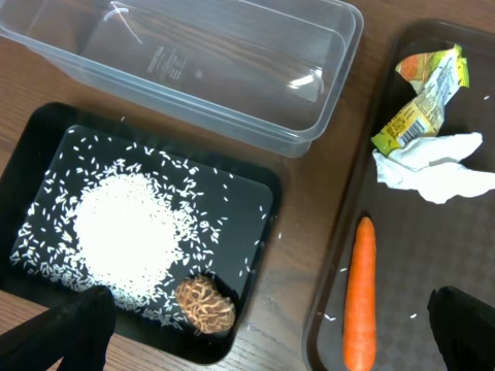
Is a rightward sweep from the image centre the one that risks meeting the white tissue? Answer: Yes
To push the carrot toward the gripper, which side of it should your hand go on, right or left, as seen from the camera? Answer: Right
